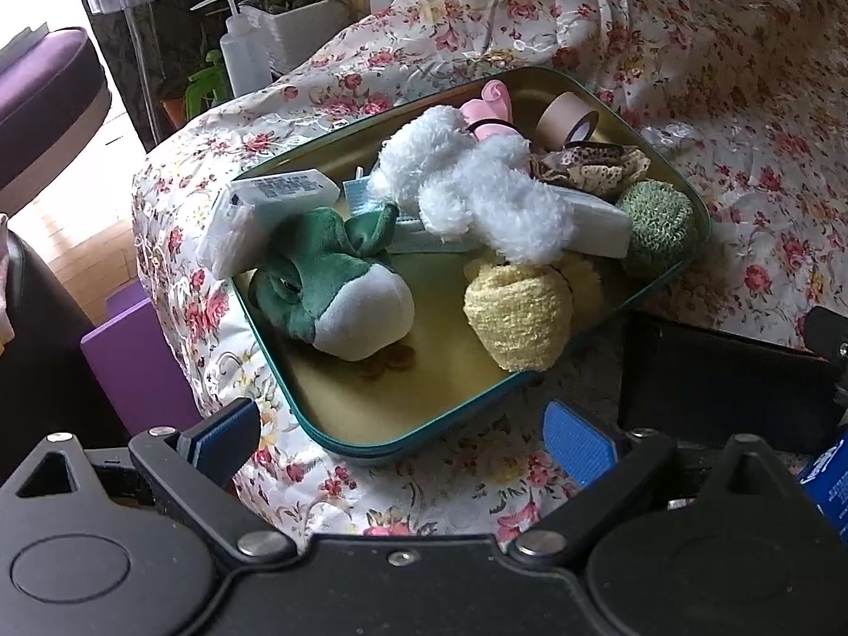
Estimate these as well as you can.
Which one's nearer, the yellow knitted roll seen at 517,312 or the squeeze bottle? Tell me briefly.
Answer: I'd say the yellow knitted roll.
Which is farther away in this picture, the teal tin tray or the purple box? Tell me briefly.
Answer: The purple box, I'd say.
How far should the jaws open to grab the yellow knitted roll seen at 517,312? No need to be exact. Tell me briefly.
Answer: Around 49 mm, I'd say.
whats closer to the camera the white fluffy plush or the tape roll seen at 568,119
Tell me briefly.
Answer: Going with the white fluffy plush.
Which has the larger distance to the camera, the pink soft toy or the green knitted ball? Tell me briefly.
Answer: Looks like the pink soft toy.
